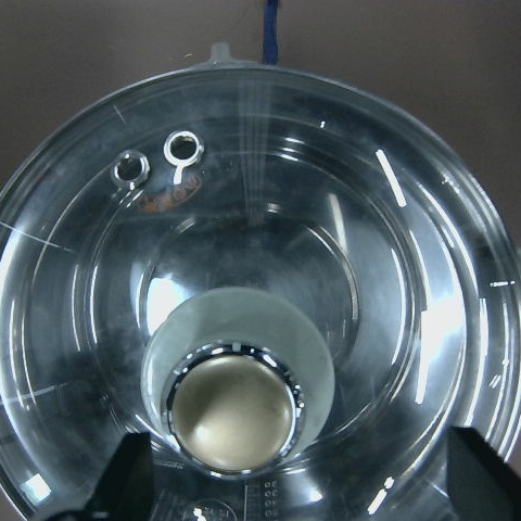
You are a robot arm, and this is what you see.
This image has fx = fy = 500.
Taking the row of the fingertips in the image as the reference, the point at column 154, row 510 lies below it.
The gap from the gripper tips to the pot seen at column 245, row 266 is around 15 centimeters.
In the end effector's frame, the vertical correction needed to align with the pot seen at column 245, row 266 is 4 centimeters up.
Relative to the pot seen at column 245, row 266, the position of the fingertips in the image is lower.
